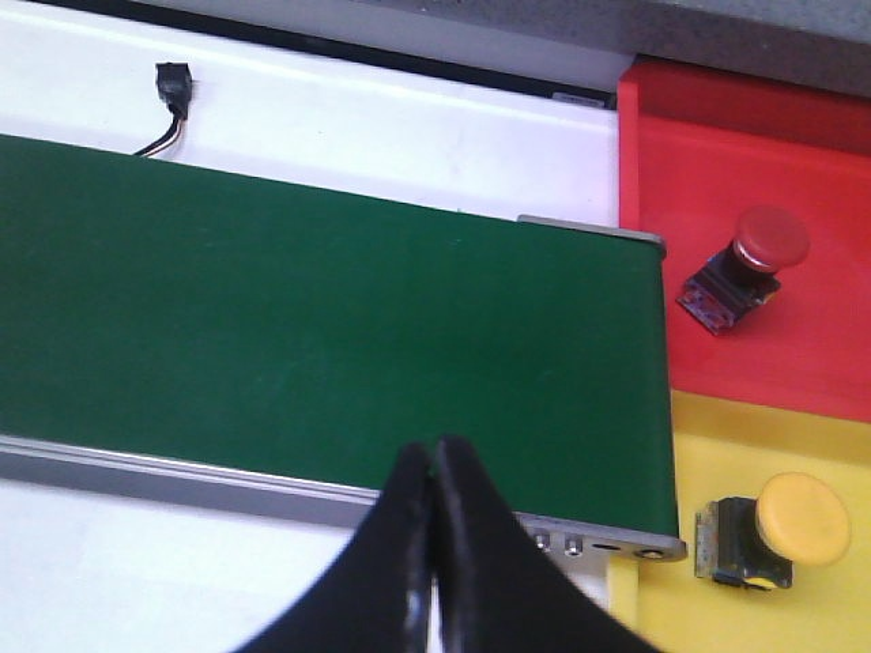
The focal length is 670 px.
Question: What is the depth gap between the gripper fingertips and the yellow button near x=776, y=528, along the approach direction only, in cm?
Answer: The yellow button near x=776, y=528 is 12.8 cm ahead.

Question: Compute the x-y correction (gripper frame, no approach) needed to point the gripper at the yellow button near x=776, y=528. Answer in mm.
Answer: It's 135 mm right and 108 mm down.

